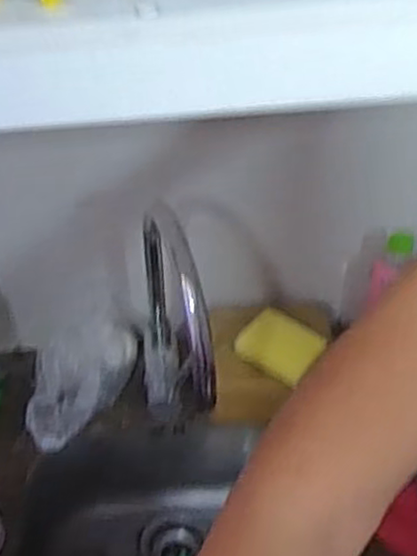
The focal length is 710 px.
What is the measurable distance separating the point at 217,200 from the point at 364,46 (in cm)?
46.2

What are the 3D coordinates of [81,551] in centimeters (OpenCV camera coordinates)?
(-17.6, 37.6, 97.6)

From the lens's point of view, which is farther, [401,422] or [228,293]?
[228,293]

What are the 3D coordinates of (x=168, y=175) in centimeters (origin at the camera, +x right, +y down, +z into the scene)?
(-4.9, -12.4, 84.2)

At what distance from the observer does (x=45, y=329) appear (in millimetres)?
999

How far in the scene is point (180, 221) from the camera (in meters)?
0.860

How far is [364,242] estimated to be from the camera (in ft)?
3.191

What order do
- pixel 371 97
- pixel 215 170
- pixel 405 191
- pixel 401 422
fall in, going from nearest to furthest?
pixel 401 422 < pixel 371 97 < pixel 215 170 < pixel 405 191

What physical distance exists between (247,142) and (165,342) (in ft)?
0.896

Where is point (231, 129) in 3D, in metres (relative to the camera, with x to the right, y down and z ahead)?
(0.027, -0.181, 0.864)

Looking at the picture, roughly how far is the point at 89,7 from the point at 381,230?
649 mm

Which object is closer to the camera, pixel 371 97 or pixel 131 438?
pixel 371 97

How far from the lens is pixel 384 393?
39.6 cm

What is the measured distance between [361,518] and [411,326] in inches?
4.20

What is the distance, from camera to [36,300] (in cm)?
97.5

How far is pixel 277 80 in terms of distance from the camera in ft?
1.413

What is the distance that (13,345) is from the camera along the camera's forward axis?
0.973 meters

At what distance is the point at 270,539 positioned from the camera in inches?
14.00

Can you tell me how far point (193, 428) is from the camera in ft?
3.349

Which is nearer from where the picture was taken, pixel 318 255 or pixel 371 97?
pixel 371 97

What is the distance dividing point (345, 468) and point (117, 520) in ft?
2.269

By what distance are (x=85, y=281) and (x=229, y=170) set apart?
0.833 feet

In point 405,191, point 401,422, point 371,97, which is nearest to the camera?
point 401,422
